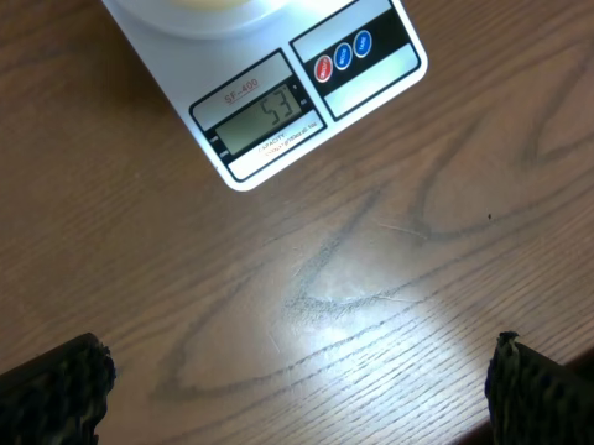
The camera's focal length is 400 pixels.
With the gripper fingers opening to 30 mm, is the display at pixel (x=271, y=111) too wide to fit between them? No
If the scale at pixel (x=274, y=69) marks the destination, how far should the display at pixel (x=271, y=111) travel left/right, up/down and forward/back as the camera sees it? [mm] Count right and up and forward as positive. 2, 24, -5
